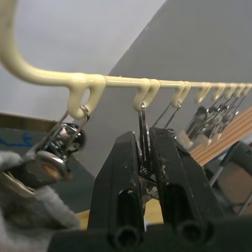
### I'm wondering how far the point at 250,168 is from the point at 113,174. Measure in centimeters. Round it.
roughly 115 cm

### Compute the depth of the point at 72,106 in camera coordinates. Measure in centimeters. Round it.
It's about 9 cm away.

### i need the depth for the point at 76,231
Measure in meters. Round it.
The depth is 0.06 m.

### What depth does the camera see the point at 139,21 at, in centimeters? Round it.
That's 88 cm.

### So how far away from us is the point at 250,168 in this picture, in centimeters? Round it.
The camera is 102 cm from the point at 250,168.

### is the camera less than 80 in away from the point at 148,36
Yep

